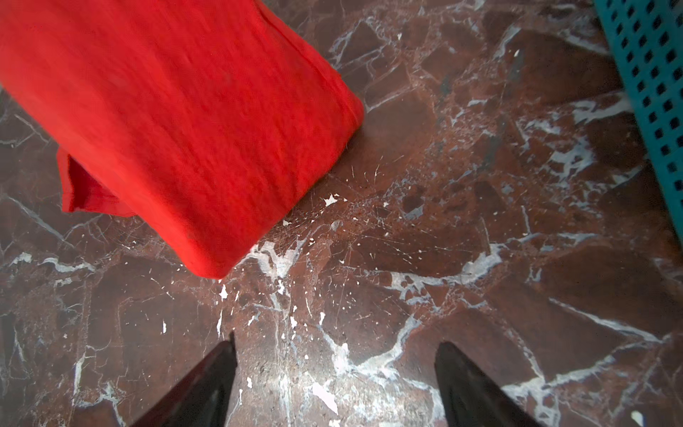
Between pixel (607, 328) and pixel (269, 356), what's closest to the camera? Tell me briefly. Checking pixel (607, 328) against pixel (269, 356), the one with less depth is pixel (607, 328).
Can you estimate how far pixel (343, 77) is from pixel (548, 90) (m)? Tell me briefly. The distance of pixel (548, 90) from pixel (343, 77) is about 0.175 meters.
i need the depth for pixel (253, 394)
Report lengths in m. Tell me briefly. The camera is separated from pixel (253, 394) by 0.219 meters.
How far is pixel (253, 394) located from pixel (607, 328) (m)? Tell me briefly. Measured in 3D, the distance from pixel (253, 394) to pixel (607, 328) is 0.273 meters.
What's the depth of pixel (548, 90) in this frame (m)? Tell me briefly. Pixel (548, 90) is at a depth of 0.189 meters.
